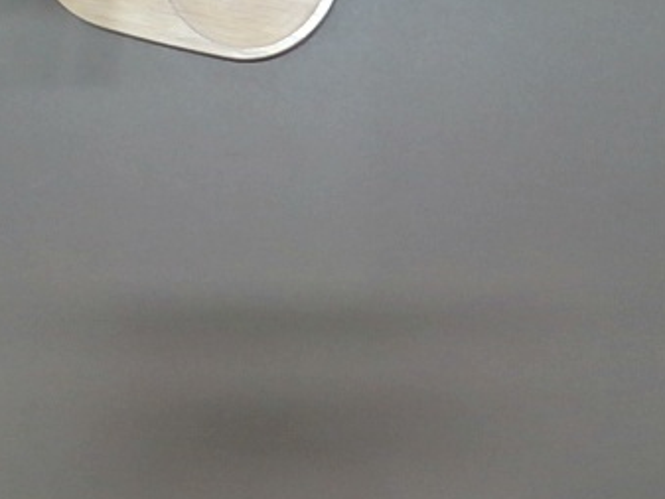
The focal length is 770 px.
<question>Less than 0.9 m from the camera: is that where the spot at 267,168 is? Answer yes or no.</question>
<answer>Yes.</answer>
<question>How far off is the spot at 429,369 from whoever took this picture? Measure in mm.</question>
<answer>594</answer>
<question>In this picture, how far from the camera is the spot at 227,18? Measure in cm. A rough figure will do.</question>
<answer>54</answer>
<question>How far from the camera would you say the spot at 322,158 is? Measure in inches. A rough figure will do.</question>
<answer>22</answer>
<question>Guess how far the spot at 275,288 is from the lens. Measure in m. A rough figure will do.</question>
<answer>0.58</answer>
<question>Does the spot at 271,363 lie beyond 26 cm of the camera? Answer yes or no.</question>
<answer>Yes.</answer>
